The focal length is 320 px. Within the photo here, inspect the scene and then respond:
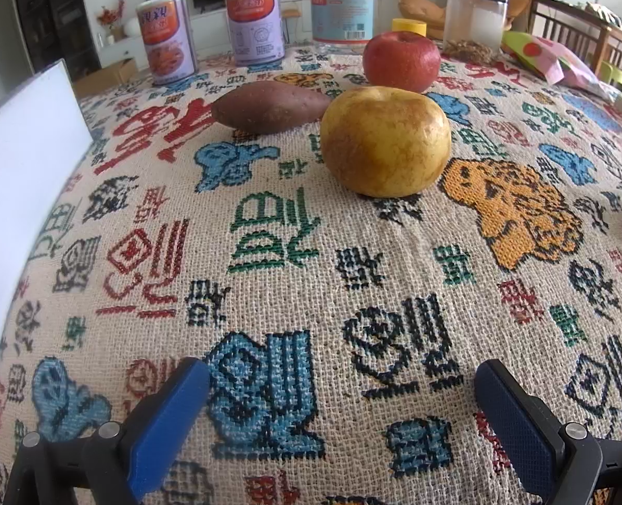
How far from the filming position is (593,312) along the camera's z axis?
4.24 inches

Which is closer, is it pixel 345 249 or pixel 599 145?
pixel 345 249

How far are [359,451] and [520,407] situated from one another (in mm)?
53

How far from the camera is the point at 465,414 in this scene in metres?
0.091

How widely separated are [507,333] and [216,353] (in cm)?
11.6

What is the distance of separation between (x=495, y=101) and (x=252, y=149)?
9.30 inches

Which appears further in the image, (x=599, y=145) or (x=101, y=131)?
(x=101, y=131)

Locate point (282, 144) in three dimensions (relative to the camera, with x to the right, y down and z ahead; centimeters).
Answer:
(-2.0, -7.2, 20.4)

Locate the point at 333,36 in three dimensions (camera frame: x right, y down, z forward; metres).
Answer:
(0.021, -0.262, 0.324)

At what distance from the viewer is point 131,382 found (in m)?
0.109

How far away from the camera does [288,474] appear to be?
86 mm

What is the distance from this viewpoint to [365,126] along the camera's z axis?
13.0 cm

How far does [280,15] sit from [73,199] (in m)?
0.292

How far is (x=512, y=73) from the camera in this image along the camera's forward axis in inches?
12.55

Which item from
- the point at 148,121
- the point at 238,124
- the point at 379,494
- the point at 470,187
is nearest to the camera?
the point at 379,494

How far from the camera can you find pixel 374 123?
12.9 centimetres

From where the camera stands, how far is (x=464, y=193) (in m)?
0.163
